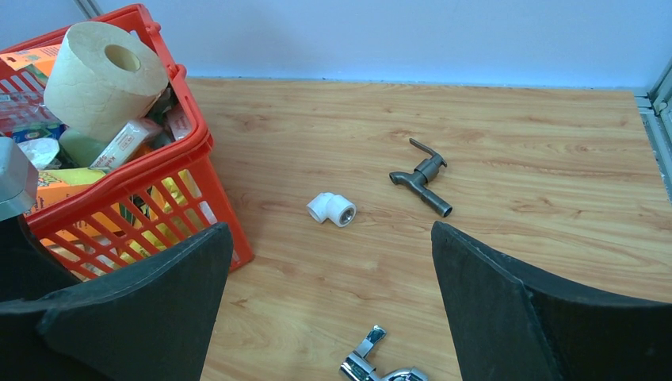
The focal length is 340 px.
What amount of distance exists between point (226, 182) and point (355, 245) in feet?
0.882

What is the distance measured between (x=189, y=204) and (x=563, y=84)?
677mm

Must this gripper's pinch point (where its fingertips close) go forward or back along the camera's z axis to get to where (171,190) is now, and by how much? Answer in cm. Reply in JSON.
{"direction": "forward", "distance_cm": 19.6}

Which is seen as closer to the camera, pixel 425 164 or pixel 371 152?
pixel 425 164

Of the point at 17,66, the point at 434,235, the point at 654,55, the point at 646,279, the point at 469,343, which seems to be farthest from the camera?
the point at 654,55

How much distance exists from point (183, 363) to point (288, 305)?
0.343 m

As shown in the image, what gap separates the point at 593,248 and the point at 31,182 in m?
0.537

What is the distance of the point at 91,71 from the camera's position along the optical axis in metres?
0.381

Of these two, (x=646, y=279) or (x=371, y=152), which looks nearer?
(x=646, y=279)

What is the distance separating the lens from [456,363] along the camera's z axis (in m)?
0.358

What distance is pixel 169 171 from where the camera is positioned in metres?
0.289

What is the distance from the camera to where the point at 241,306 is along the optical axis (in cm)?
44.2

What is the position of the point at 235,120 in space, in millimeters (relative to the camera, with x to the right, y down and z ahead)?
(-203, -143, 714)

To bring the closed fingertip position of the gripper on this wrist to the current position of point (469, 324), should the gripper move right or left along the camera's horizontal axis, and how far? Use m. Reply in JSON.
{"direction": "right", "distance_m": 0.050}

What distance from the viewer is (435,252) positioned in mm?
143

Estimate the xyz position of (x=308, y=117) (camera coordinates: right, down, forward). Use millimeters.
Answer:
(-47, -140, 676)

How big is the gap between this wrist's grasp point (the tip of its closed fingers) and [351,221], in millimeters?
353

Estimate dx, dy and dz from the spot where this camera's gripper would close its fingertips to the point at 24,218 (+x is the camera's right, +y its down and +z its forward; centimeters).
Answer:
(-21.2, 0.3, 8.8)

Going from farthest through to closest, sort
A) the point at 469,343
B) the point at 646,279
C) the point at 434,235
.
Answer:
the point at 646,279, the point at 434,235, the point at 469,343

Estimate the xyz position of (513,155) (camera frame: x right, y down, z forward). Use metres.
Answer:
(0.281, -0.051, 0.525)

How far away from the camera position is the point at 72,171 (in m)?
0.404

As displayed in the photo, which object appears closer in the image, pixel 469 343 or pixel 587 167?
pixel 469 343

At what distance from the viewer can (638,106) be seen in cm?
56.4

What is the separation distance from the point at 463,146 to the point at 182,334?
535mm

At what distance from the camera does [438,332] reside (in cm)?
38.1

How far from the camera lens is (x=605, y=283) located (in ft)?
1.258
